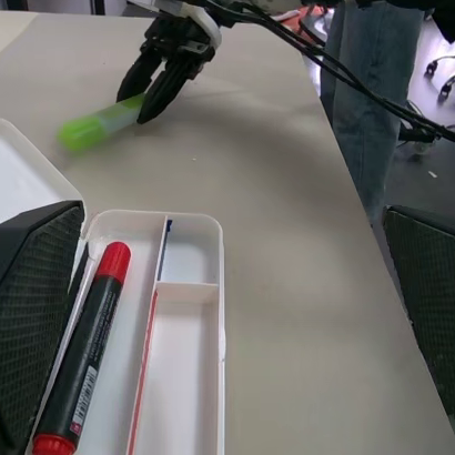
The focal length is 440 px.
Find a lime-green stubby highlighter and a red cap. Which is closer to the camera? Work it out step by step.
Lime-green stubby highlighter: pixel (80, 133), depth ≈ 38.0 cm
Red cap: pixel (118, 254), depth ≈ 27.2 cm
Comparison: 27.2 < 38.0
Answer: red cap
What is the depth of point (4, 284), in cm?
6.3
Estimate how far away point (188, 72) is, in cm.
42.1
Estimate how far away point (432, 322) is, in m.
0.08
